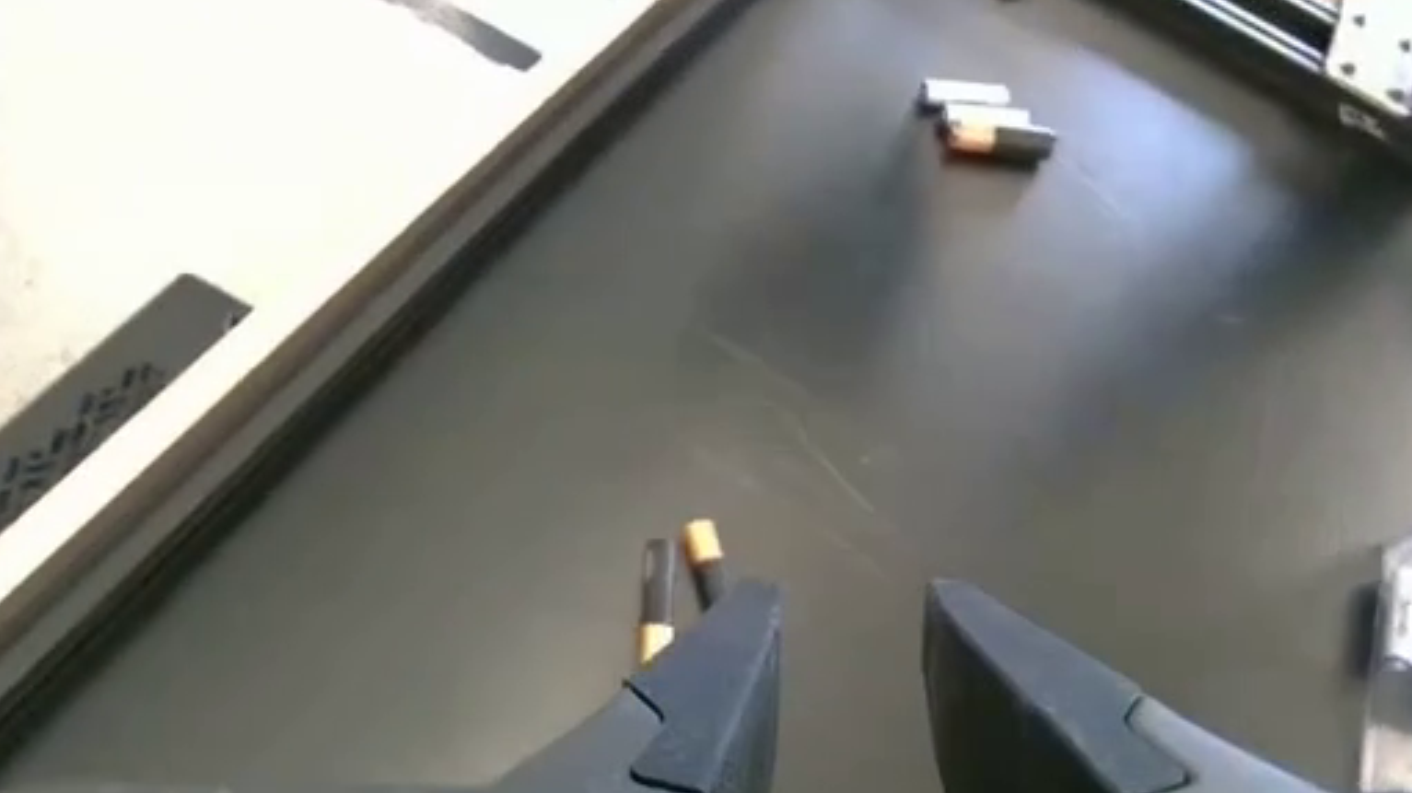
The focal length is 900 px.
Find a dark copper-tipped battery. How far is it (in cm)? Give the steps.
Position in the image: (1018, 145)
Endpoints: (942, 139), (1053, 145)
Size in the image = sqrt((1053 - 942)^2 + (145 - 139)^2) = 111 px
Real size ≈ 5.6 cm
Depth = focal length * real size / size in the image = 900 * 5.6 / 111 = 45.4 cm
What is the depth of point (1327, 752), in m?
0.324
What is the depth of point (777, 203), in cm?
38.5
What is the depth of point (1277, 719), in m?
0.325
